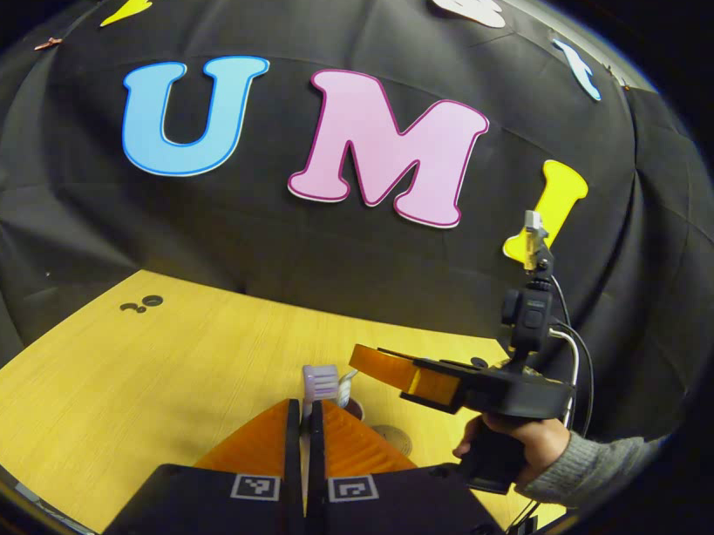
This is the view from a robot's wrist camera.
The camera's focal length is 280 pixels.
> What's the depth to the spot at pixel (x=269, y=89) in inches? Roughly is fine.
16 inches
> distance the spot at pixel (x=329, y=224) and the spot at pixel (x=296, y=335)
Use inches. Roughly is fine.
11 inches
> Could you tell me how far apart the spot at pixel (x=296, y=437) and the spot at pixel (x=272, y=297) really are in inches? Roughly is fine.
24 inches
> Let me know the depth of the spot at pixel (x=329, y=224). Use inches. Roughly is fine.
22 inches
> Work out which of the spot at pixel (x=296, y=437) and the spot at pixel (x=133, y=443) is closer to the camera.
the spot at pixel (x=296, y=437)
